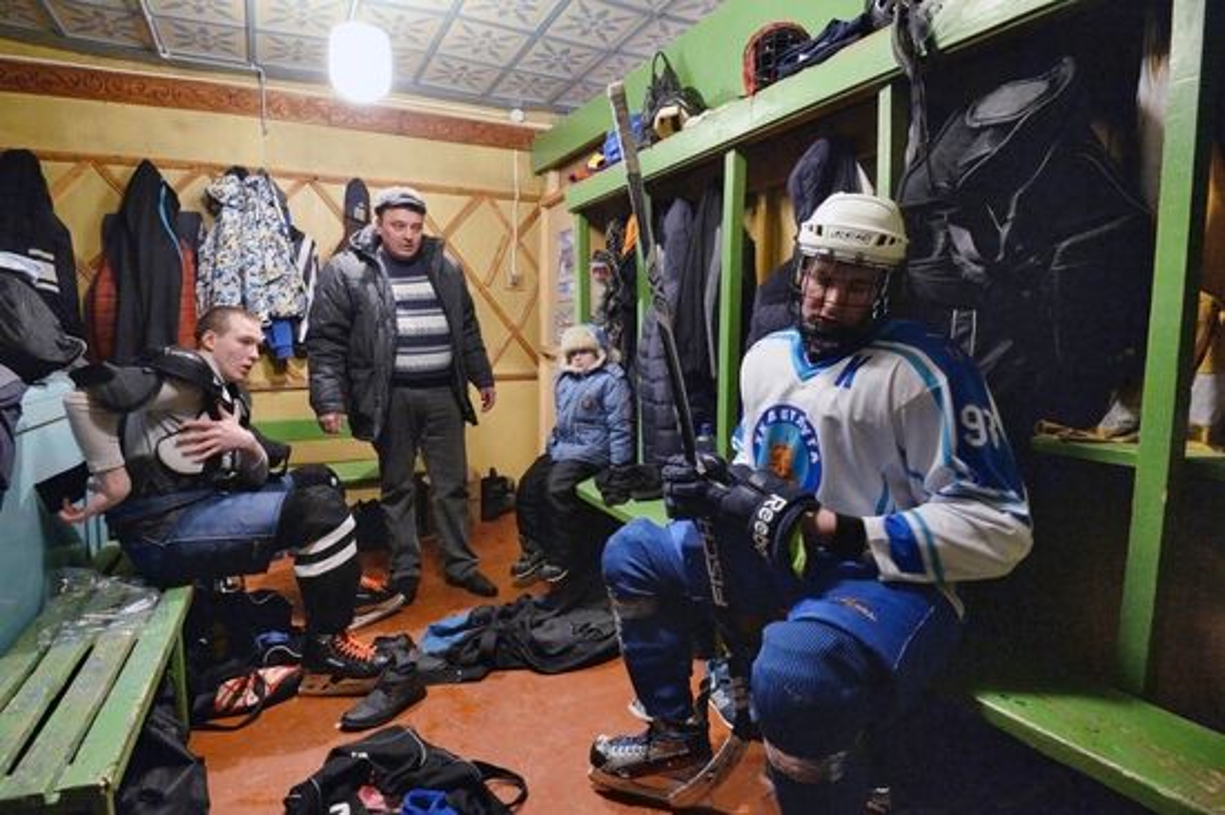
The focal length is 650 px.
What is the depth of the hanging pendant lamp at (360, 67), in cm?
217.6
